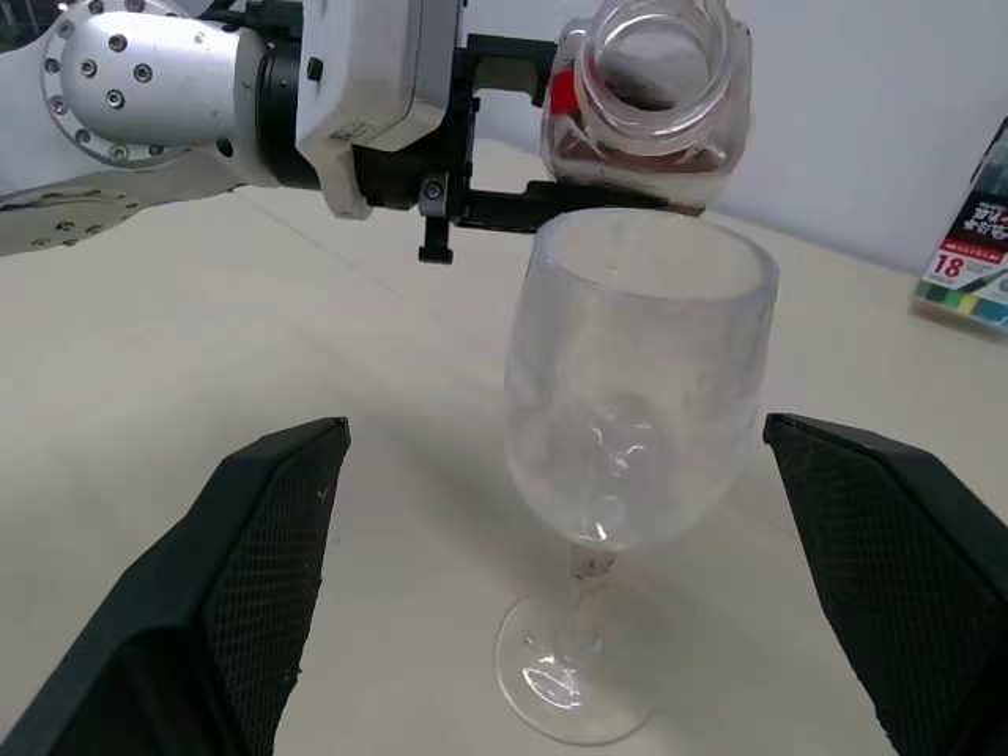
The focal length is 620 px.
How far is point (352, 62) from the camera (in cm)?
13.4
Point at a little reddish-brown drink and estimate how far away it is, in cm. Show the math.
Position in the image: (622, 148)
Opposite edges: (545, 100), (749, 105)
Span in pixels = sqrt((749 - 545)^2 + (105 - 100)^2) = 204 px
Actual span: about 5.3 cm
Distance from the camera = focal length * actual span / span in pixels = 620 * 5.3 / 204 = 16.1 cm
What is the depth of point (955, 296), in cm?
49.5
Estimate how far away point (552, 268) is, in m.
0.14
